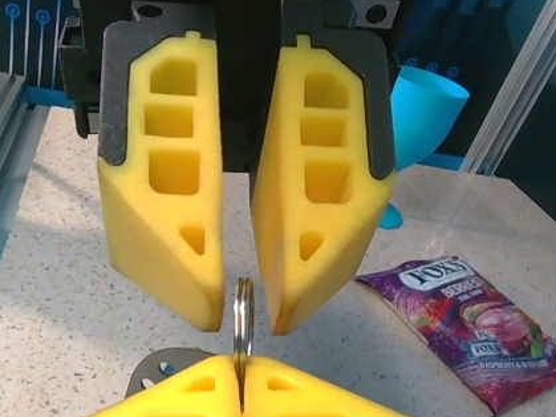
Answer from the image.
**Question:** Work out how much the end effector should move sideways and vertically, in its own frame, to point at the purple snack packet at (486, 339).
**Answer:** Go 20.4 centimeters to the right and 22.5 centimeters down.

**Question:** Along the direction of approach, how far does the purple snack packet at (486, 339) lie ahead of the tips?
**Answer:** Approx. 26.1 centimeters.

